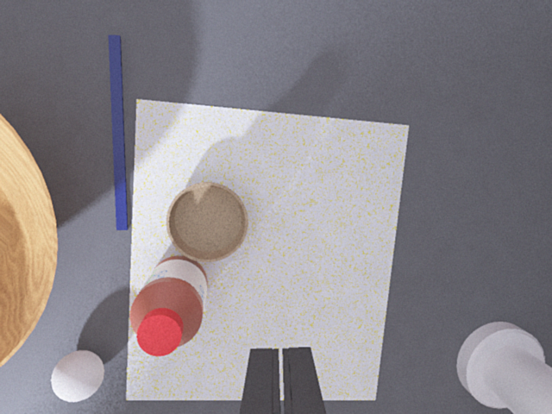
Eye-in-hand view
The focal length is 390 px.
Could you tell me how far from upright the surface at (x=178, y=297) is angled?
about 33°
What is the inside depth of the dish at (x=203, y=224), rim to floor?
about 1.7 cm
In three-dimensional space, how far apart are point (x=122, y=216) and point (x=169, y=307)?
about 11.9 cm
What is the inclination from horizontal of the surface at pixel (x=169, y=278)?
about 89°
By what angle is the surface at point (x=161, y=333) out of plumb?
about 90°
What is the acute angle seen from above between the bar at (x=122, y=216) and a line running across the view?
about 89°
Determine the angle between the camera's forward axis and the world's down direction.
about 10°
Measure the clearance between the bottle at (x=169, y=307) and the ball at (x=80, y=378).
about 6.9 cm
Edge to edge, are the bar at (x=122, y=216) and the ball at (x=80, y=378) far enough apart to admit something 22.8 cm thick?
no
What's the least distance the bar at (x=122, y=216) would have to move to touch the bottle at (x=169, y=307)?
about 4.2 cm
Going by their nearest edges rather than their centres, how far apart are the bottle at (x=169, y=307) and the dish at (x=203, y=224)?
about 0.6 cm
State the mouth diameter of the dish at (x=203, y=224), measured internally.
about 6.8 cm
